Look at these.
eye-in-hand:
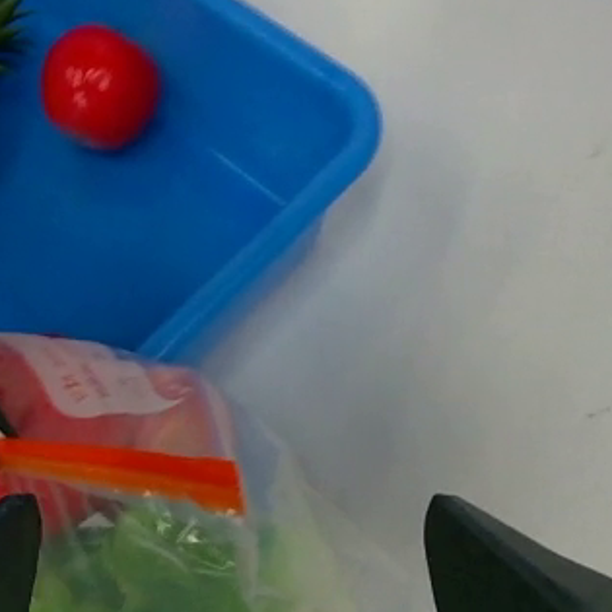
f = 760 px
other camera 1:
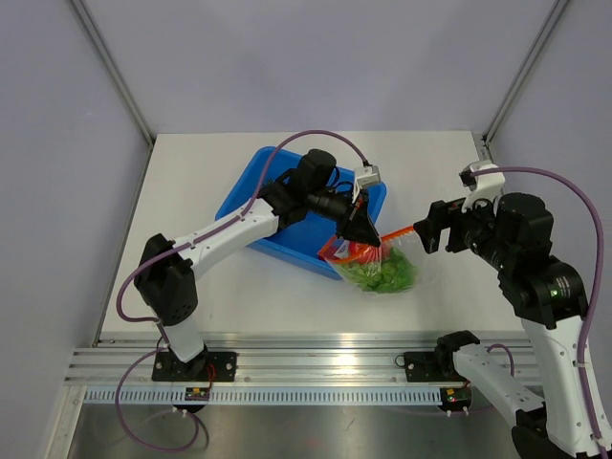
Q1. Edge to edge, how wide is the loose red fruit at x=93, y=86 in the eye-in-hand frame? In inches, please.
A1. ~3.0 inches

